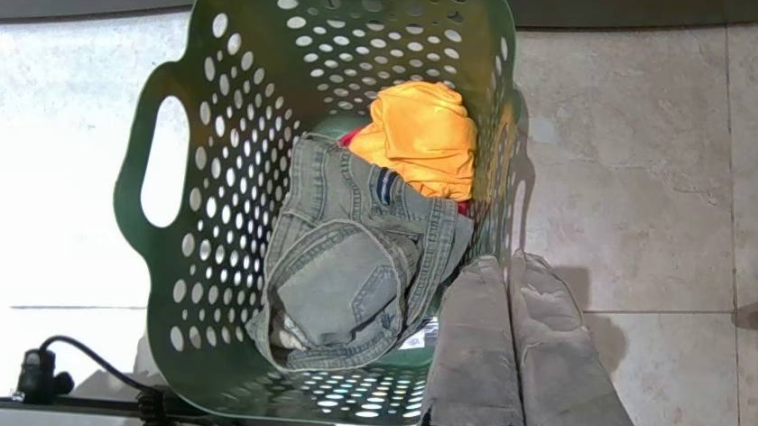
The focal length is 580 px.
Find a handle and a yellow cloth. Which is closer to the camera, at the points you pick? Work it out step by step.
Handle: pixel (135, 227), depth ≈ 42.2 cm
Yellow cloth: pixel (416, 139), depth ≈ 63.5 cm
Depths: 42.2 < 63.5
Closer: handle
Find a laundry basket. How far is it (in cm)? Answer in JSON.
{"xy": [308, 38], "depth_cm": 59.3}
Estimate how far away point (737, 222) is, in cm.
77.9
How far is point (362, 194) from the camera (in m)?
0.655
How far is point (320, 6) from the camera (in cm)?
54.6
